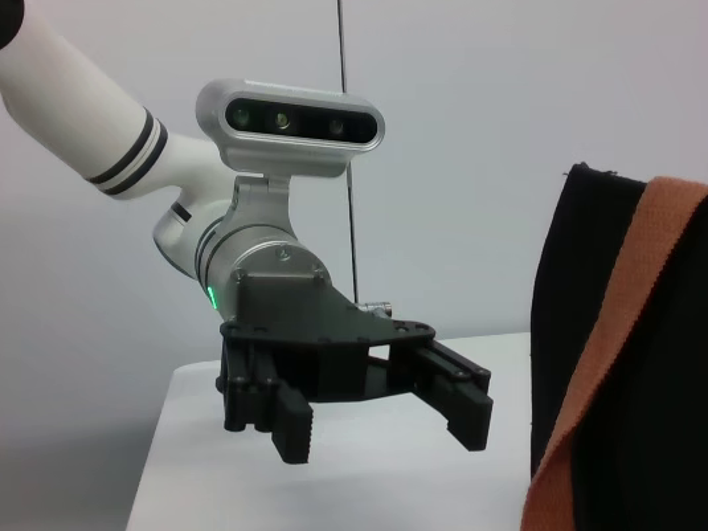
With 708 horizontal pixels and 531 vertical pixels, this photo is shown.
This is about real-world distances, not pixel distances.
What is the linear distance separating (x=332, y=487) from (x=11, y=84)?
30.0cm

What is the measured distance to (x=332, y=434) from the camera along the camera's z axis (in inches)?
23.55

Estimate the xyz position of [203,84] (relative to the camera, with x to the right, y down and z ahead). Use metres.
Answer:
(-0.150, -0.181, 0.805)

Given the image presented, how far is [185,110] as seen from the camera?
806mm

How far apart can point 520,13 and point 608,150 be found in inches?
6.86

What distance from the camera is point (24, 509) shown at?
2.778 ft

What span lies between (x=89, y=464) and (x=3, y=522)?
0.348 feet

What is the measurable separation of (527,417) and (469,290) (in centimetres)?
27.6

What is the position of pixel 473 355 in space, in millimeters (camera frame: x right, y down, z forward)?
(120, 91, 802)

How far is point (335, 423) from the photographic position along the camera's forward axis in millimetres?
624

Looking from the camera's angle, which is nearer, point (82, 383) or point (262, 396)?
point (262, 396)

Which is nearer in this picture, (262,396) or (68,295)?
(262,396)

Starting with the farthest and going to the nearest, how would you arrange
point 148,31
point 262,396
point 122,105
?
point 148,31 > point 122,105 > point 262,396

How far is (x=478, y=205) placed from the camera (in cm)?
86.3

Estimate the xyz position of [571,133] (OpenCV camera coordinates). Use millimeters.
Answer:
(233, -142, 862)

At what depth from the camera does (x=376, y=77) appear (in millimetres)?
826

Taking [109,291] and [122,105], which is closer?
[122,105]

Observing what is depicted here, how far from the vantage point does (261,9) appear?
801 mm

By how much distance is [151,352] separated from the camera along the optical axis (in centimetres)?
83.8

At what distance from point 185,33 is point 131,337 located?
310 mm

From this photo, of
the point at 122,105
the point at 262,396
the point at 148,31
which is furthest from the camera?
the point at 148,31

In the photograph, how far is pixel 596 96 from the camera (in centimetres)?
85.8

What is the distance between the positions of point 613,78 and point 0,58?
643mm
